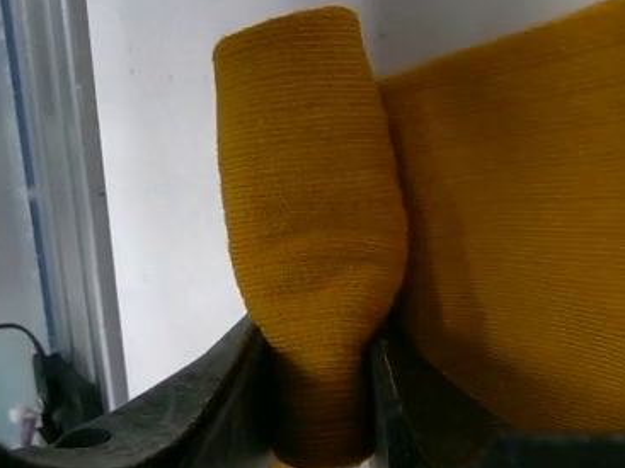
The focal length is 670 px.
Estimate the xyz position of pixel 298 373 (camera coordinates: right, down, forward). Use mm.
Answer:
(-2, 25, 120)

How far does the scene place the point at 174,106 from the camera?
214 mm

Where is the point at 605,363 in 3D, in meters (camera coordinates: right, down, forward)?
(0.048, 0.021, 0.107)

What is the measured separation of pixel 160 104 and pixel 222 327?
0.247 feet

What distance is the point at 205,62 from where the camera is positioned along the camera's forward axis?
0.195 m

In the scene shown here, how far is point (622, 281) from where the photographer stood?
102 millimetres

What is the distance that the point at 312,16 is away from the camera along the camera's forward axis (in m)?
0.115

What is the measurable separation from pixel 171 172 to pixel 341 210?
4.74 inches

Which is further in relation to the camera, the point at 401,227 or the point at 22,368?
the point at 22,368

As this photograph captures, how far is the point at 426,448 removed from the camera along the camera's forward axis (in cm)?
7.1

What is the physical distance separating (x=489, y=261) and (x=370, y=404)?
0.034 m

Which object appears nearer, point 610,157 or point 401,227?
point 610,157

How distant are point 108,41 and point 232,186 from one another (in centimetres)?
14.7

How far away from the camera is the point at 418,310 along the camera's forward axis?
0.451 ft

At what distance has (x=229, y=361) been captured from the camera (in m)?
0.107

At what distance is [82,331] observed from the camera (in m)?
0.319

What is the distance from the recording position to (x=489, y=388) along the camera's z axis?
129 millimetres

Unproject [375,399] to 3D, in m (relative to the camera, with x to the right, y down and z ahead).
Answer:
(0.011, 0.028, 0.113)

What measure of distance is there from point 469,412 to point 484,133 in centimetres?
5.4

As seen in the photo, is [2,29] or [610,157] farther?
[2,29]

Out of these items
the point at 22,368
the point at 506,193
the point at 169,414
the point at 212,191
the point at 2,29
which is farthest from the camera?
the point at 22,368

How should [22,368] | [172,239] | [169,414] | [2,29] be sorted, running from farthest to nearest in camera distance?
[22,368]
[2,29]
[172,239]
[169,414]
